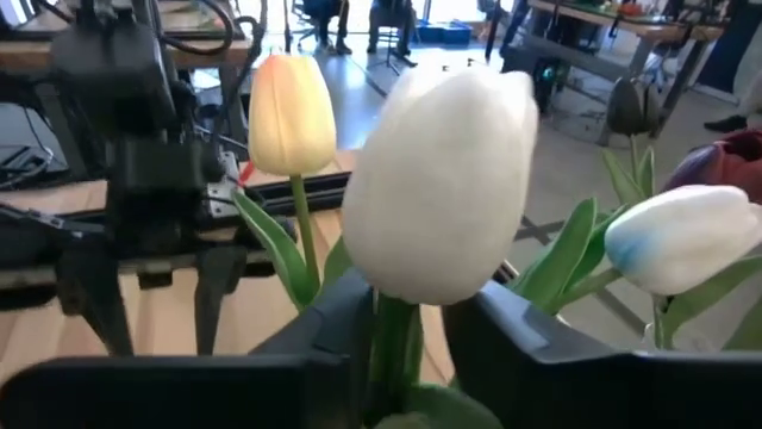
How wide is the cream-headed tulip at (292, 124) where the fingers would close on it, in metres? I'd put it at 0.033 metres.
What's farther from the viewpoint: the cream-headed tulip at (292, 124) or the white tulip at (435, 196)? I think the cream-headed tulip.
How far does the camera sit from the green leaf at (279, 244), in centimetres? Its depth is about 17.9 centimetres.
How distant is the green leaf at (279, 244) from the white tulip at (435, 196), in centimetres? Just about 12.6 centimetres.
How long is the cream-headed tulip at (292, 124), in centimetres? Somewhere around 4.6 centimetres.
